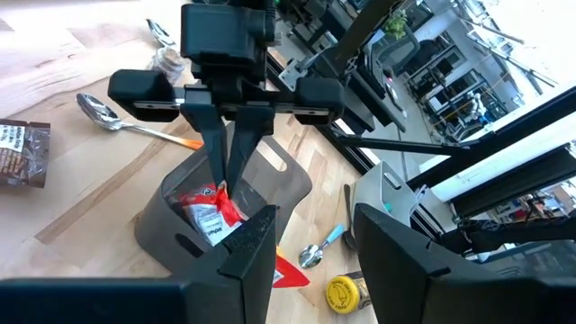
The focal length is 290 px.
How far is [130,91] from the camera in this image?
22.5 centimetres

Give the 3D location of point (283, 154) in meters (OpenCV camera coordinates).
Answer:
(-0.010, -0.015, 0.405)

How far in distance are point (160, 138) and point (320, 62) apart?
393 mm

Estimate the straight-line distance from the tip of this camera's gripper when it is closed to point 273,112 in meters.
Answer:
0.140

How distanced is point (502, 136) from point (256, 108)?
646 mm

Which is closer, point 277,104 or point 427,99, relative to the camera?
point 277,104

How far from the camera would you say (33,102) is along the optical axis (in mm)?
284

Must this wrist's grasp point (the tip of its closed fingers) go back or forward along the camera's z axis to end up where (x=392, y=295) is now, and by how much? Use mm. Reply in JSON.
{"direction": "back", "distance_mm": 33}

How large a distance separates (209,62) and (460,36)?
544.8 centimetres

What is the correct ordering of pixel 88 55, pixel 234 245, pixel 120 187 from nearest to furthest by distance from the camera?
pixel 234 245 < pixel 120 187 < pixel 88 55

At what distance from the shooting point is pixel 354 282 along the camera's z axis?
0.410 m

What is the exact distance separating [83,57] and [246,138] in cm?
26.9

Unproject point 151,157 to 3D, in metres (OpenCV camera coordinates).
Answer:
(-0.164, -0.008, 0.344)

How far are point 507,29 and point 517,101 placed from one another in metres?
1.074

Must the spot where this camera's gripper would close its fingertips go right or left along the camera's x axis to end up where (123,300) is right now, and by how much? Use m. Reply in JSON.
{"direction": "left", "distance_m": 0.031}

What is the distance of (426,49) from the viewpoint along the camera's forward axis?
4.762 m

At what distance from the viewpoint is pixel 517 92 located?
4368 millimetres

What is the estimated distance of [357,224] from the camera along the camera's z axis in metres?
0.101

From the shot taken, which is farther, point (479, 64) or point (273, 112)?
point (479, 64)

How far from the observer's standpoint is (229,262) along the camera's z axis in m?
0.064

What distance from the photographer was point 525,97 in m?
4.326

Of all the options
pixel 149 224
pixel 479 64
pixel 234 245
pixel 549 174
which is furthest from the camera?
pixel 479 64

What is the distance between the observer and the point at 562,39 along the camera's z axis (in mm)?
3957

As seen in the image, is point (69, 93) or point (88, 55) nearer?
point (69, 93)

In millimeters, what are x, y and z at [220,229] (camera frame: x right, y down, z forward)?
(-55, 51, 227)

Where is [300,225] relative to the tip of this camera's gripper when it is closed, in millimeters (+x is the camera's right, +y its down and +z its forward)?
(6, 79, 364)

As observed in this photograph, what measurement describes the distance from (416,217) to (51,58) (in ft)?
2.783
